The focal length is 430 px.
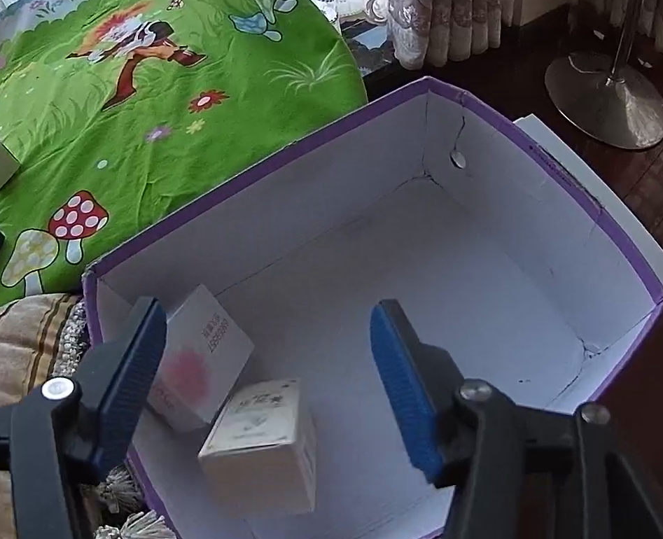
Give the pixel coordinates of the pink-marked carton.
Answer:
(204, 360)

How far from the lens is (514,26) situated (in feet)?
3.648

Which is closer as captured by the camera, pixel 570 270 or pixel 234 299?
pixel 570 270

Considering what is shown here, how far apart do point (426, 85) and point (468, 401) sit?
284 millimetres

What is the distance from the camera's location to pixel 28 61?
0.477 meters

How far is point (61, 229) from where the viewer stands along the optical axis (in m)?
0.298

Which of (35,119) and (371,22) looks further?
(371,22)

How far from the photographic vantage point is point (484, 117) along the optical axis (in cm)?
28.9

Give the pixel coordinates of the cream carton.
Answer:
(263,447)

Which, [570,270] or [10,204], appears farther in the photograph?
[10,204]

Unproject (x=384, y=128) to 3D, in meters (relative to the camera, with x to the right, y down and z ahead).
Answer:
(0.043, -0.108, 0.322)

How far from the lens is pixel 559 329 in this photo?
317 millimetres

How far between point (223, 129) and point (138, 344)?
26.2 cm

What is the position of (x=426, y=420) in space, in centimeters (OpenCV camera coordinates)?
(1.9, 3.0, 8.0)

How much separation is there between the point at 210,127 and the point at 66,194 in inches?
5.54

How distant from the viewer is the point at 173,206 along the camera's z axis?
29.0cm

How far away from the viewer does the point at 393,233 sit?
377mm

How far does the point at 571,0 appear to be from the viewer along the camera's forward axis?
3.798 feet

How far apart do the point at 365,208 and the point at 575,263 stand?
0.634 ft
